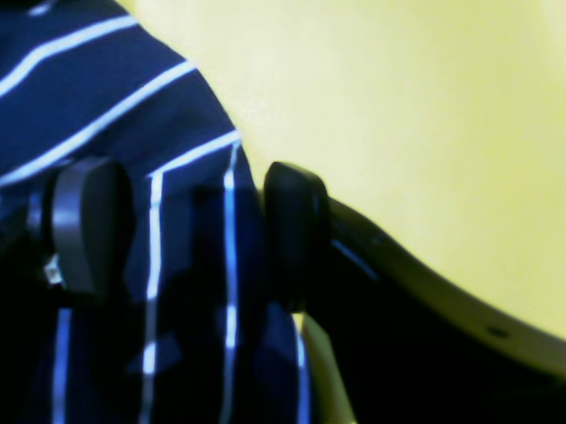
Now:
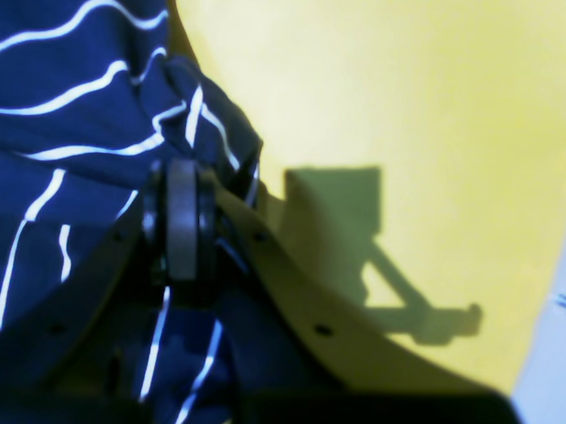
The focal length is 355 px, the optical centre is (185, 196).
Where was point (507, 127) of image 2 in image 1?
[510, 189]
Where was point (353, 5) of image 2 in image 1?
[343, 85]
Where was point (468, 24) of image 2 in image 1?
[451, 93]
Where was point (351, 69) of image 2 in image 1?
[356, 152]
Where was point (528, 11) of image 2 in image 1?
[498, 75]
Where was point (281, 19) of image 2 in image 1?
[273, 107]
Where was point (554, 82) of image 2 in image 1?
[537, 139]
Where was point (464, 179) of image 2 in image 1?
[487, 250]
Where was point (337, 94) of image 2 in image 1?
[348, 180]
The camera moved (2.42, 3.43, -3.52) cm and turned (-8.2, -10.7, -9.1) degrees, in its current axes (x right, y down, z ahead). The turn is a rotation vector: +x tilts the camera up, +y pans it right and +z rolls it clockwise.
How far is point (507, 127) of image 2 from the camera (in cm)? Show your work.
Same point in image 1: (510, 189)
Lens distortion: small
Without the rotation = (510, 189) rotated by (8.2, 10.7, 9.1) degrees = (661, 200)
Disparity in x = 661 − 507 = 154 px
Pixels from centre = 661 − 185 = 476 px
Depth = (focal length × move right − pixels from centre × move ahead) / disparity = (355 × 2.42 − 476 × (-3.52)) / 154 = (859.1 − (-1675.52)) / 154 = 2534.62 / 154 = 16.5 cm
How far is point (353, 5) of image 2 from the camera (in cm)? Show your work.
Same point in image 1: (343, 85)
Lens distortion: small
Without the rotation = (343, 85) rotated by (8.2, 10.7, 9.1) degrees = (467, 47)
Disparity in x = 467 − 353 = 114 px
Pixels from centre = 467 − 185 = 282 px
Depth = (focal length × move right − pixels from centre × move ahead) / disparity = (355 × 2.42 − 282 × (-3.52)) / 114 = (859.1 − (-992.64)) / 114 = 1851.74 / 114 = 16.2 cm
